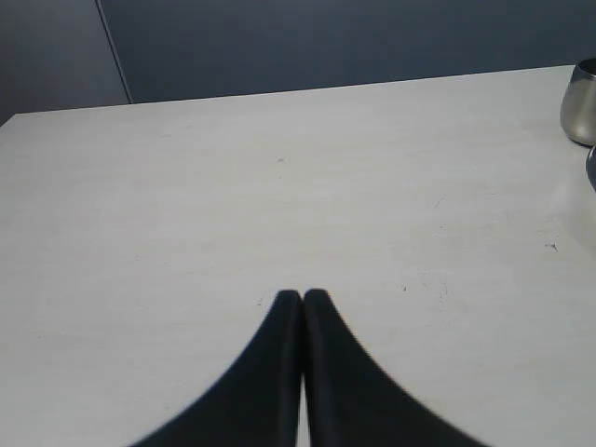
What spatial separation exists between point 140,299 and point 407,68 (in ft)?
2.541

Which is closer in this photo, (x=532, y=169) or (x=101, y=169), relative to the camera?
(x=532, y=169)

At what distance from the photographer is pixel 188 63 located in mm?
944

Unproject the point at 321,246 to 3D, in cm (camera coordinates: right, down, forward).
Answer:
(2.3, 3.9, 40.7)

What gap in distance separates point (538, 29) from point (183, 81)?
720mm

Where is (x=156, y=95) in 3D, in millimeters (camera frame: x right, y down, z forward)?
(-297, -229, 982)

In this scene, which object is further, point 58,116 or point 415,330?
point 58,116

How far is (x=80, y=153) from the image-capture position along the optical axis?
0.587 metres

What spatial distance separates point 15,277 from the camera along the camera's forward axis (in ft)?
1.333

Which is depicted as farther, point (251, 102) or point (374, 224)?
point (251, 102)

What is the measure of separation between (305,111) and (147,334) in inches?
15.53

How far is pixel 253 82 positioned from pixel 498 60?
508mm

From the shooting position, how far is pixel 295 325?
0.096 meters

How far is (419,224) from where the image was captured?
0.420 metres

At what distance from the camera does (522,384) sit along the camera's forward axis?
0.934 feet

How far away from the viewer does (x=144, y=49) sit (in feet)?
3.032

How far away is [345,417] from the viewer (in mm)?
64

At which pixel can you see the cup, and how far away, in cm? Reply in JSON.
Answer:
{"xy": [579, 102], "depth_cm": 49.2}
